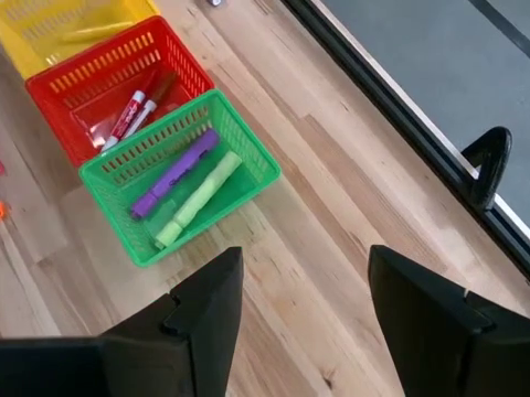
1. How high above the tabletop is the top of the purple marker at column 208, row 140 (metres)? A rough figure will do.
0.02 m
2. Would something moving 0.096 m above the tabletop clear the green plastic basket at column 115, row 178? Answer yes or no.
yes
